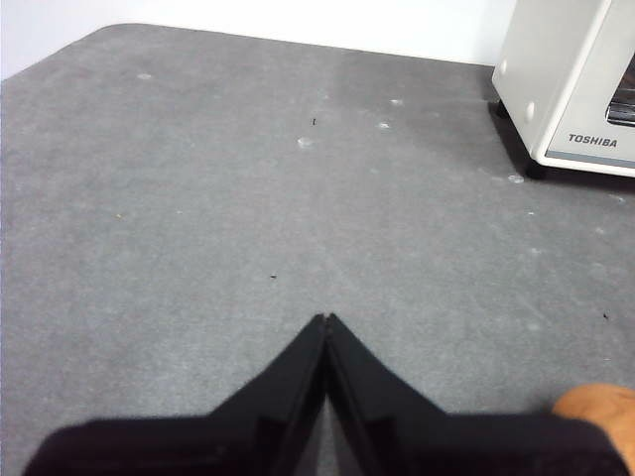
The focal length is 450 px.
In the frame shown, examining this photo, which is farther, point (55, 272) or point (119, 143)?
point (119, 143)

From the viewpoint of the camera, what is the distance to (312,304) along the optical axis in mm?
281

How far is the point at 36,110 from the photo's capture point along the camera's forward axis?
445 millimetres

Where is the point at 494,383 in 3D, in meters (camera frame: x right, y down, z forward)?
(0.093, 0.080, 0.250)

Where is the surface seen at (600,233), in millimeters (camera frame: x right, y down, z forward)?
(226, -4, 371)

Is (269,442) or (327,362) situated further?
(327,362)

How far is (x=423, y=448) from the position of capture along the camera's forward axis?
0.052 meters

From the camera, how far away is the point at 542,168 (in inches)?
16.73

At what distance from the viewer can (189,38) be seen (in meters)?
0.660

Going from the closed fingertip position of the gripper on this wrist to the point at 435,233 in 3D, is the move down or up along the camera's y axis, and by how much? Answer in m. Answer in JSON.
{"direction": "up", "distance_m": 0.034}

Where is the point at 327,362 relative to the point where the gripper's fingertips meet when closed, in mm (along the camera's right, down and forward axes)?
(0, 1, -13)

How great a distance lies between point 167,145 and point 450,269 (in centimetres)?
27.6

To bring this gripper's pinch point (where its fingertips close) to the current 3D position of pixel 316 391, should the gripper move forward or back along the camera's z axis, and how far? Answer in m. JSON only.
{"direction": "back", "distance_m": 0.020}

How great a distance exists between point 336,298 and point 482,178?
219 millimetres

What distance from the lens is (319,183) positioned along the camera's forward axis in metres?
0.391

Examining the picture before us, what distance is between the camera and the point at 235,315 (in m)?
0.268

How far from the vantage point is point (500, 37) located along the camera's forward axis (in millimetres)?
679

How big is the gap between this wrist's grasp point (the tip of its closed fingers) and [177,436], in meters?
0.072

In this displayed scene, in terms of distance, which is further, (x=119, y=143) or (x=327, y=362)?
(x=119, y=143)

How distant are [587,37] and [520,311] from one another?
0.698ft

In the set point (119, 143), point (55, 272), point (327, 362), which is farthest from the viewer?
point (119, 143)

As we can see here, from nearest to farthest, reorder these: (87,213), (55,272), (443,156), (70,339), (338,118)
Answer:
(70,339) → (55,272) → (87,213) → (443,156) → (338,118)

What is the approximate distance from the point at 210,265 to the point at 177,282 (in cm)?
2.5

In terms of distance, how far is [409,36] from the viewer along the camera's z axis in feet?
2.252

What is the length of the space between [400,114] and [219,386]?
0.392 meters

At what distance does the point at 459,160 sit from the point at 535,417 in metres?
0.418

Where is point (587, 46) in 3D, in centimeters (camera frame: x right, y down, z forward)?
(19.6, -14.4, 33.7)
